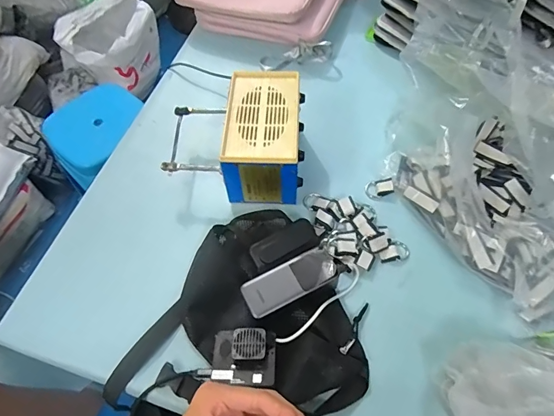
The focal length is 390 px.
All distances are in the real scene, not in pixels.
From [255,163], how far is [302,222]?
121 mm

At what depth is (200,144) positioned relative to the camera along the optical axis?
2.350 feet

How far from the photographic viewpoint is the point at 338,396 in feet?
1.61

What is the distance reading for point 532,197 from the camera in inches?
23.29

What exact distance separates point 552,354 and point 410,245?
221 millimetres

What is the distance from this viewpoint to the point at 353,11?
91.0 centimetres

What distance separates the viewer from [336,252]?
585 mm

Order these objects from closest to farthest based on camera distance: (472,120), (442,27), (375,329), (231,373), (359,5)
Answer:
(231,373), (375,329), (472,120), (442,27), (359,5)

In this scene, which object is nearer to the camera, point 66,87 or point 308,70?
point 308,70

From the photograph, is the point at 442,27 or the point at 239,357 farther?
the point at 442,27

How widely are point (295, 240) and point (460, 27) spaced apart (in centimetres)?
46.9

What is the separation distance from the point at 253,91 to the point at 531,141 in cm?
41.3

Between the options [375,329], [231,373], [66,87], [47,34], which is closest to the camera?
[231,373]

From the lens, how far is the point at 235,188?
1.972 feet

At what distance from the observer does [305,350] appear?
19.23 inches

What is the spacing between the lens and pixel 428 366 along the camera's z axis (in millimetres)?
498

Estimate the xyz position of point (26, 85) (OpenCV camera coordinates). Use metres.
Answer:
(-0.881, -0.429, 1.383)

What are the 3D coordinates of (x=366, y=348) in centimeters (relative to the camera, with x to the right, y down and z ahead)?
(12.0, 18.7, 52.0)

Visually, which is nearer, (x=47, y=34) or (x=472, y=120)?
(x=472, y=120)

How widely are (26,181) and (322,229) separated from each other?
1.15 metres

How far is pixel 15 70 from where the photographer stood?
52.81 inches

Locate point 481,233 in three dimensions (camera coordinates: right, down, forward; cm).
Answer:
(28.9, 3.6, 55.2)

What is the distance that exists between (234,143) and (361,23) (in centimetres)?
55.3
